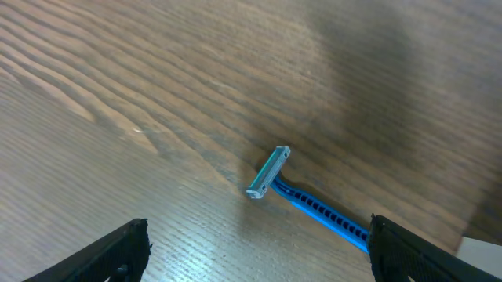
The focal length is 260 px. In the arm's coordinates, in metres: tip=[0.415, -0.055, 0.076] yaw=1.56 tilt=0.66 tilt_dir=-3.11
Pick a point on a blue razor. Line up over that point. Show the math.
Blue razor: pixel (303, 200)
Going straight down, the gripper lands at: (255, 214)
Error right in the picture ≈ 0.032 m
Error up in the picture ≈ 0.009 m
Picture right, in the arm's axes = (cos(yaw), sin(yaw)) = (cos(1.56), sin(1.56)) = (0.011, 1.000)
Picture up, in the arm's axes = (-sin(yaw), cos(yaw)) = (-1.000, 0.011)
Move = error right × picture right + error up × picture up = 0.032 × (0.011, 1.000) + 0.009 × (-1.000, 0.011) = (-0.009, 0.032) m
New position = tip + move = (0.415, -0.055) + (-0.009, 0.032) = (0.406, -0.023) m
Distance to move = √((-0.009)² + 0.032²) = 0.033 m
Lined up before moving (within 0.02 m)? 0.033 ≥ 0.02, so no
